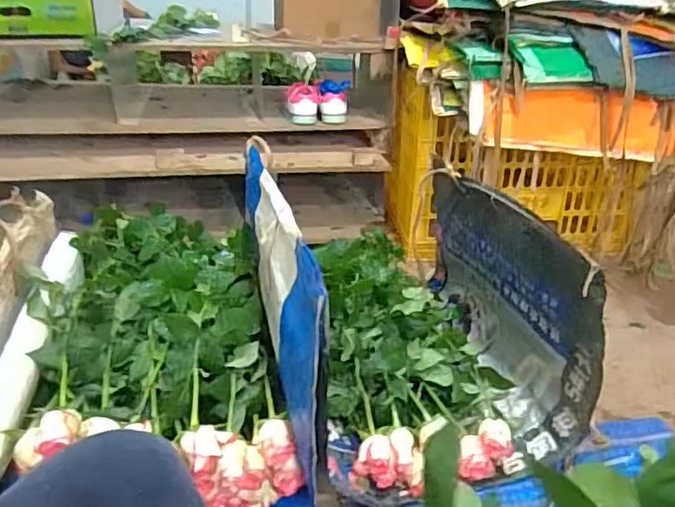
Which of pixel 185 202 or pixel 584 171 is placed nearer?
pixel 584 171

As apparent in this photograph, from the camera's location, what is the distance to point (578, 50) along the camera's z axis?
54.50 inches

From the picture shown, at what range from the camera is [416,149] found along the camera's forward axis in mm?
1733

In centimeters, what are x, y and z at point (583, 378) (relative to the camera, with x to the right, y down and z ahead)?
(36.7, 18.7, 87.0)

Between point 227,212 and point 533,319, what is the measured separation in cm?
109.9

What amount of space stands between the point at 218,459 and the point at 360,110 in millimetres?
1332

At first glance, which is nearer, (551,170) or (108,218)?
(108,218)

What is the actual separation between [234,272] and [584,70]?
948 millimetres

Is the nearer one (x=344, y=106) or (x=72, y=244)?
(x=72, y=244)

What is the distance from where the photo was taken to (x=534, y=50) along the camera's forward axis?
1.394 m

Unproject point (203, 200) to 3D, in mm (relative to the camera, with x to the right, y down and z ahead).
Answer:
(-443, -178, 1986)

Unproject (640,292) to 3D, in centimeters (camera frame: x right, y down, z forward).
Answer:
(88.1, 11.4, 167.8)

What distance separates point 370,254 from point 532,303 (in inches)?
19.35

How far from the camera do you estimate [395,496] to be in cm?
85.6

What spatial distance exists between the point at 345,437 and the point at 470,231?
489mm

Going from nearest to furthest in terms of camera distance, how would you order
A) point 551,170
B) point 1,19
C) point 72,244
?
point 72,244 → point 1,19 → point 551,170

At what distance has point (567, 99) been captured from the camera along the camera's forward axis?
1468 mm

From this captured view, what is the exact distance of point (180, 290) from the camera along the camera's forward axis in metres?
1.039

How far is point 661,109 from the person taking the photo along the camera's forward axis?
147.0cm

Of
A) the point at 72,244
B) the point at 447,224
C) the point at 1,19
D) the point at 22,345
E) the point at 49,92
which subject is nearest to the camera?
the point at 22,345

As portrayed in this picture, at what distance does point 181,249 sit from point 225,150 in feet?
1.887

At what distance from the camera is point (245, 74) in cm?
252.9

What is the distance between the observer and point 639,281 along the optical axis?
172.5 centimetres
